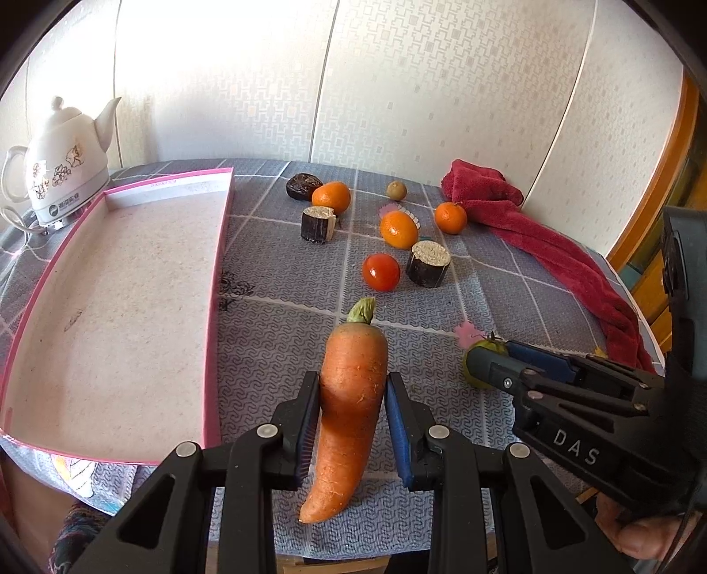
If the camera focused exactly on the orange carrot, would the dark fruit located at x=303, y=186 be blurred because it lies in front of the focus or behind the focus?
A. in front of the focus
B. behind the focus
B
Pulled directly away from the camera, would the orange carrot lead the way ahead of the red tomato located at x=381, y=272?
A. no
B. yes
A
